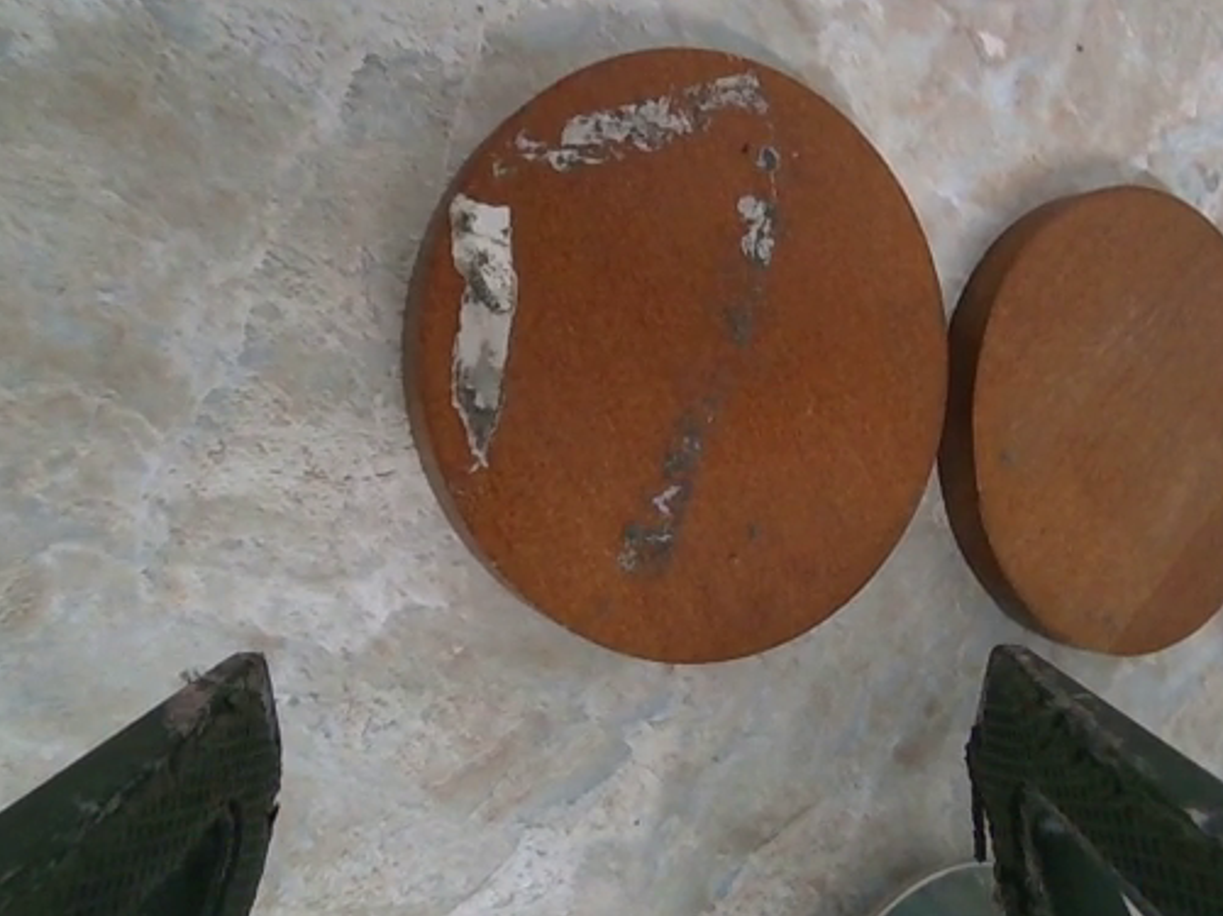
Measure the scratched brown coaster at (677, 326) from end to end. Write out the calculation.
Actual span: about 10.7 cm
Opposite edges: (674, 50), (674, 660)
Span in the image = 660 - 50 = 610 px
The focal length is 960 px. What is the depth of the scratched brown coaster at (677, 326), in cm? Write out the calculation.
Distance = focal length * actual span / span in the image = 960 * 10.7 / 610 = 16.8 cm
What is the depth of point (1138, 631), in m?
0.220
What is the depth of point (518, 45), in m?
0.168
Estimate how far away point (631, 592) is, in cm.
16.3
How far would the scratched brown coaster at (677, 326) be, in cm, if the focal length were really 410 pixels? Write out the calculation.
Distance = focal length * actual span / span in the image = 410 * 10.7 / 610 = 7.2 cm
